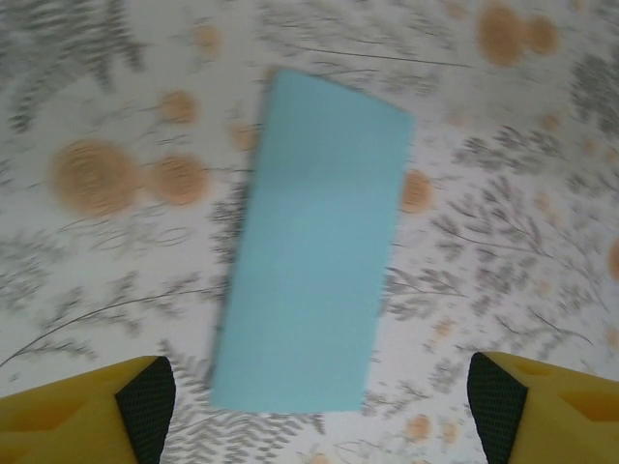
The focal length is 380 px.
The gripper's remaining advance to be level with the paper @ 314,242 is thirteen centimetres.
